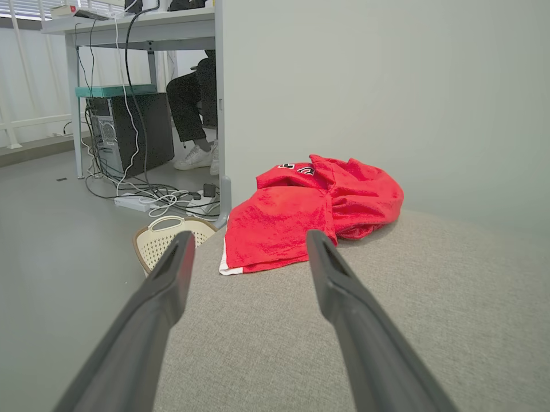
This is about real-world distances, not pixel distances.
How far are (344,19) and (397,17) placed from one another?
0.401 feet

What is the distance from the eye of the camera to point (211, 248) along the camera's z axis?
0.395 meters

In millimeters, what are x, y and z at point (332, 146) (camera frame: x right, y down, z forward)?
(165, -173, 837)

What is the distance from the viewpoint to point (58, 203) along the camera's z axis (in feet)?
4.179

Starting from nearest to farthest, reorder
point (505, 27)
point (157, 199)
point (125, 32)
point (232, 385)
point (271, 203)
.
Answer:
point (232, 385) → point (271, 203) → point (505, 27) → point (125, 32) → point (157, 199)

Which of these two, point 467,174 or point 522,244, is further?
point 467,174

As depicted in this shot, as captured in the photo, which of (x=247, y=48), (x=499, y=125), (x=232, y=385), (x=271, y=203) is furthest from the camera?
(x=247, y=48)

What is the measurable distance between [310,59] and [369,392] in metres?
0.842

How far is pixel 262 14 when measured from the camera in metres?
0.775

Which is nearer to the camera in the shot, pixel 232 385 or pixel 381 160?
pixel 232 385

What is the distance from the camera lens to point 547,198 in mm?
679

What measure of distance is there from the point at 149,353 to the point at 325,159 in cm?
45.8

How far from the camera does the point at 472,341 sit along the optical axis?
24.8 centimetres

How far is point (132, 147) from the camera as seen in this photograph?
1.525 meters

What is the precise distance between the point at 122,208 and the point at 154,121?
660 mm

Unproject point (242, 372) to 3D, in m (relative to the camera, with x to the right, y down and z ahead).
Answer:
(-0.027, 0.140, 0.228)

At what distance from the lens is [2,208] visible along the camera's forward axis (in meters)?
1.186

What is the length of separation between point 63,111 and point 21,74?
0.322 meters

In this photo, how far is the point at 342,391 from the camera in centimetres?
21.2

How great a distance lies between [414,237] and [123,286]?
767 millimetres

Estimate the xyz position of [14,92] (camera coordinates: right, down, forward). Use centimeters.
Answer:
(-170.4, -74.8, 170.8)

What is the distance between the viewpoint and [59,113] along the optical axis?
6.383 feet

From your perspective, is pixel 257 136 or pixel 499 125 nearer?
pixel 499 125
